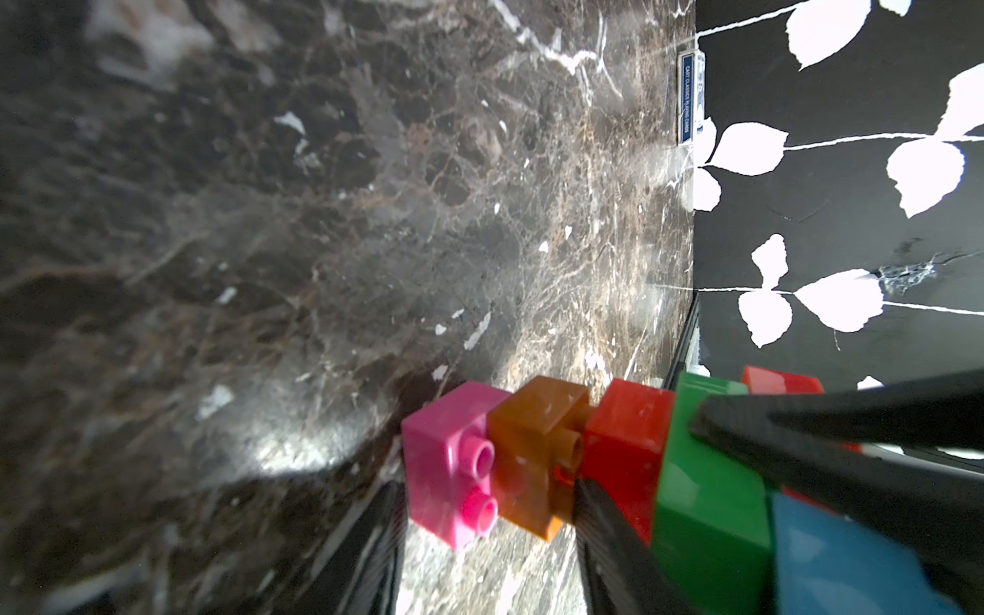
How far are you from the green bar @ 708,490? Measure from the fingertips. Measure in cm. 5.4
